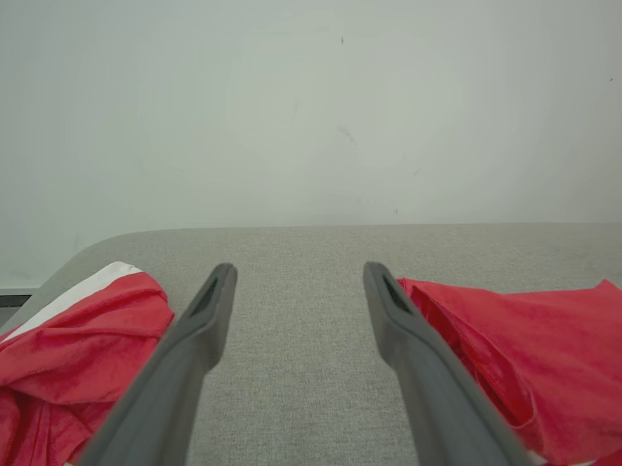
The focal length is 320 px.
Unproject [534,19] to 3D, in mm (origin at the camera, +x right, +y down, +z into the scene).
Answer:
(410, -392, 597)

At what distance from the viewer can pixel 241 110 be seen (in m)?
0.62

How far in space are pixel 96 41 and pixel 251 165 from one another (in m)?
0.35

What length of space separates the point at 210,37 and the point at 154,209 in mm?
368

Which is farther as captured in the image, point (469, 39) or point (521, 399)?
point (469, 39)

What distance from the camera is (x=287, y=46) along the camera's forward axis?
582mm

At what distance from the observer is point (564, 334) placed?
0.21 metres

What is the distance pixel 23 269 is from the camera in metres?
0.74

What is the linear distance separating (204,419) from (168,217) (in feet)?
1.94

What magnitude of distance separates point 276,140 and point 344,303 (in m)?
0.45

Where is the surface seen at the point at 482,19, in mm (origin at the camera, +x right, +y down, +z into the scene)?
(309, -386, 591)

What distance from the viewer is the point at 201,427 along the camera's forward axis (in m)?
0.20

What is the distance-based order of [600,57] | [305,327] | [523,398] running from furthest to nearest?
[600,57]
[305,327]
[523,398]

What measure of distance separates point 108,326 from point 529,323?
0.953 ft

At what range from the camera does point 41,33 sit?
53.1 centimetres

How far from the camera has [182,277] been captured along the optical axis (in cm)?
34.3

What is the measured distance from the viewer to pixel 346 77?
0.61m

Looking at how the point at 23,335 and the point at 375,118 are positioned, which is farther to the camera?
the point at 375,118

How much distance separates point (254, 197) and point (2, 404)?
1.899ft

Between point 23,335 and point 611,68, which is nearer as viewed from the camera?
point 23,335

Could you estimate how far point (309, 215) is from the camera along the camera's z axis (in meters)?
0.74

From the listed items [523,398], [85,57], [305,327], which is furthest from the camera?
[85,57]

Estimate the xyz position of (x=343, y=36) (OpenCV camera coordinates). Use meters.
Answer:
(0.058, -0.353, 0.584)
